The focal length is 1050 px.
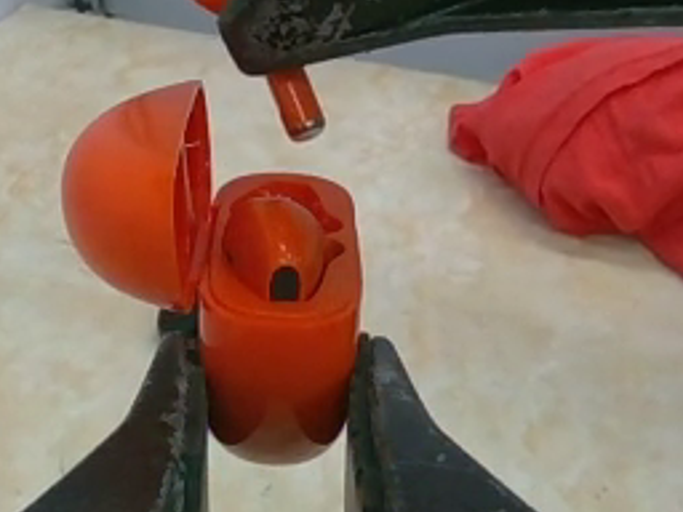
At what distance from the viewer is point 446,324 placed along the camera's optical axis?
53.9 cm

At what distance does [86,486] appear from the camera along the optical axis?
0.09 metres

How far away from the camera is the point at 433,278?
568 millimetres

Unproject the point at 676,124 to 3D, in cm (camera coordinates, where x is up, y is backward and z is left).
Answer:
(6.9, -55.0, -17.3)

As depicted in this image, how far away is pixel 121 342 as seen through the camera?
1.740 ft

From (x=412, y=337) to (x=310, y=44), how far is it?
40.3cm

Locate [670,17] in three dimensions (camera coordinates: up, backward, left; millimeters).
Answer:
(30, -132, -41)

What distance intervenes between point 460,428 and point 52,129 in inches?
14.83

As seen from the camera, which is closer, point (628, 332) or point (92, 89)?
point (628, 332)

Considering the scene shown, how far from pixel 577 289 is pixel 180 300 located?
1.514 ft

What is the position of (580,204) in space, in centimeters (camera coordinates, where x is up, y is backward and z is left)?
(2.9, -57.5, -12.9)

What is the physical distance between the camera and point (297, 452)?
13.3 cm

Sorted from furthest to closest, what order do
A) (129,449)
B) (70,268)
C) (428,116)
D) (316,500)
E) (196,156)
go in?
(428,116) → (70,268) → (316,500) → (196,156) → (129,449)

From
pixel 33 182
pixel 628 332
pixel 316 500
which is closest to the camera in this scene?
pixel 316 500

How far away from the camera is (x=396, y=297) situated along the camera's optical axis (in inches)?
21.88

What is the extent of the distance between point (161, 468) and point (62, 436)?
1.319 ft

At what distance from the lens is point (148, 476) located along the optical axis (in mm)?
96

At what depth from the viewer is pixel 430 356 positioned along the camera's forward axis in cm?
52.1

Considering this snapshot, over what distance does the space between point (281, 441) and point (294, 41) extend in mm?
51

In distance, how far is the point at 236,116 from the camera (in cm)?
71.5

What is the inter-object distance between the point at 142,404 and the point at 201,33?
0.83 metres

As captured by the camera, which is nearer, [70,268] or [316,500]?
[316,500]
